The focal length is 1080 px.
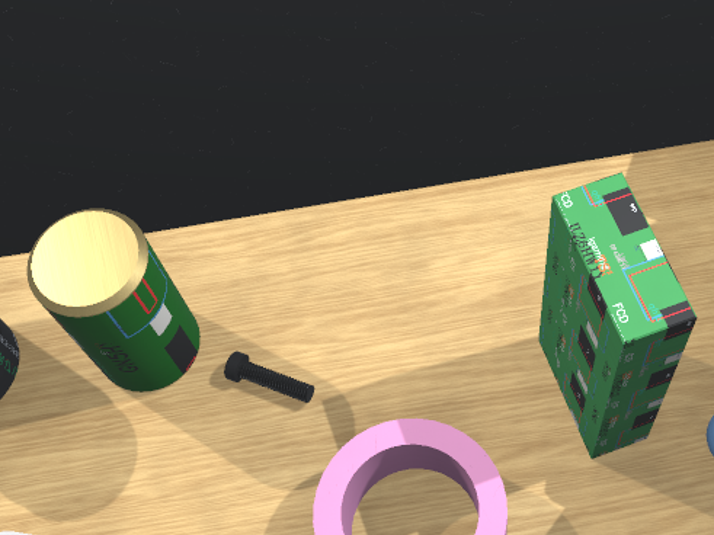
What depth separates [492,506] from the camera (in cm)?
58.0

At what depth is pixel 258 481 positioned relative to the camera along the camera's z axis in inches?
25.67

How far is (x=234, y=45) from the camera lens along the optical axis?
3.237 ft

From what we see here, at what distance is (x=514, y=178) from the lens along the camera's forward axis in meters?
0.728

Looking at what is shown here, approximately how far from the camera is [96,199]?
1178 millimetres

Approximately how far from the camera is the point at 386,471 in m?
0.636

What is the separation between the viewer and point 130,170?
1.138 m

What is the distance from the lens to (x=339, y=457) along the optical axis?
0.603 m

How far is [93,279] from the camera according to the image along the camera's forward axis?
0.587 meters
